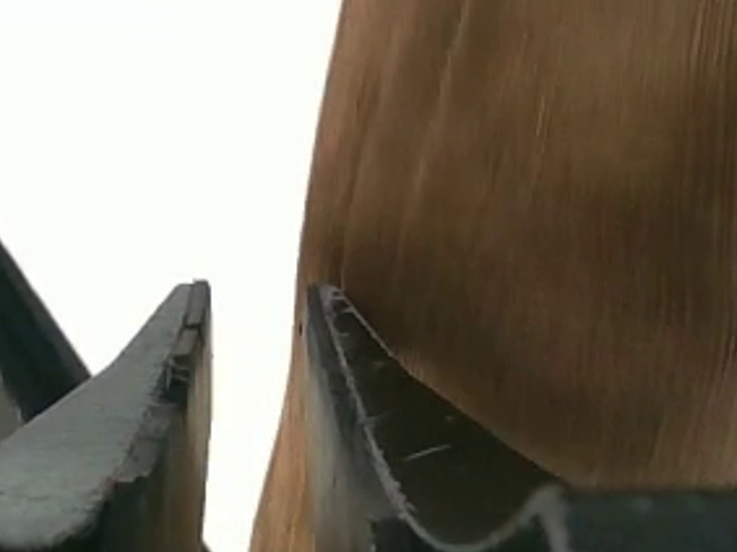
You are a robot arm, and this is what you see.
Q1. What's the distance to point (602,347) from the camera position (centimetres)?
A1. 13.0 cm

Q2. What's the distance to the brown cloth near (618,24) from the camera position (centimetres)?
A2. 11.9 cm

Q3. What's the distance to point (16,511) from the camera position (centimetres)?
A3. 6.6 cm

